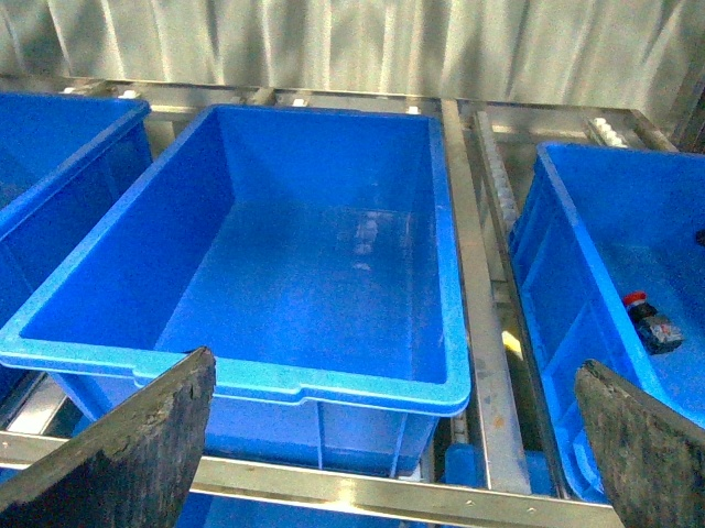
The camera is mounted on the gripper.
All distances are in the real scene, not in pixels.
Straight-line distance, pixel (272, 347) to pixel (340, 272): 161 millimetres.
Taking depth into account, pixel (682, 344) and pixel (481, 332) are 276 millimetres apart.
Measured from the camera, the closer of pixel (682, 344) and pixel (557, 360) is pixel (557, 360).
From where the picture was taken, pixel (652, 296) is about 627 millimetres away.
